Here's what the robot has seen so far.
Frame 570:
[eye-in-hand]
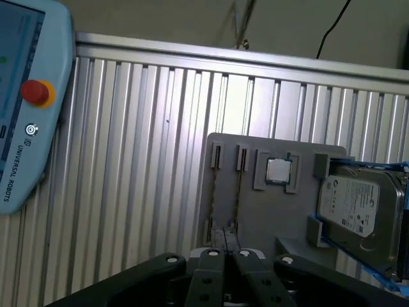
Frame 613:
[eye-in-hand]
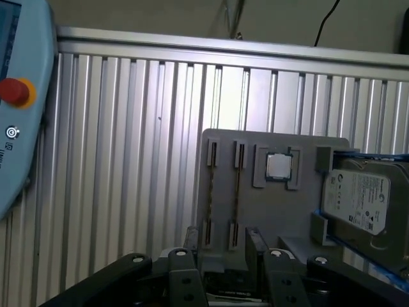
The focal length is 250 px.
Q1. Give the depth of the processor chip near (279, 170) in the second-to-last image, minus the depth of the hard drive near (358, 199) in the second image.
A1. 8.6cm.

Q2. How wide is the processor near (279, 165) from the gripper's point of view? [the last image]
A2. Approx. 3.3cm.

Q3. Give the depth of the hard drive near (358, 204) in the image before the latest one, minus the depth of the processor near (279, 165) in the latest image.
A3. -5.9cm.

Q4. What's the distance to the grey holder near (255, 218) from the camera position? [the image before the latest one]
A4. Approx. 37.2cm.

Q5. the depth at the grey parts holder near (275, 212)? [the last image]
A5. Approx. 35.2cm.

